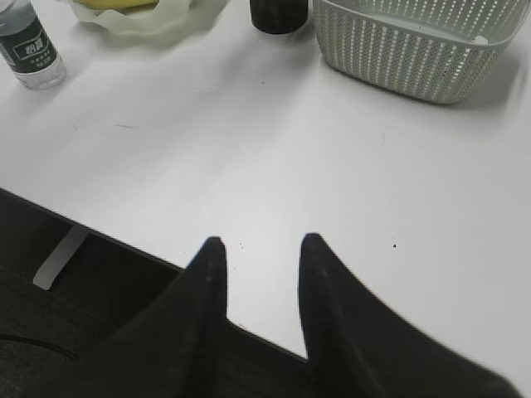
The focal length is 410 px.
> The basket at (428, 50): left or right of the hand?
right
> vertical gripper-frame offset to the basket? [mm] No need to be exact.
up 29
> can u tell if the bottle at (275, 16) is left or right of gripper
right
> Compute the depth of the bottle at (275, 16) in camera coordinates. [mm] No need to be exact. Digits only.
506
> tcp to the basket along the approach axis, how far
[mm] No need to be exact. Digits only.
292
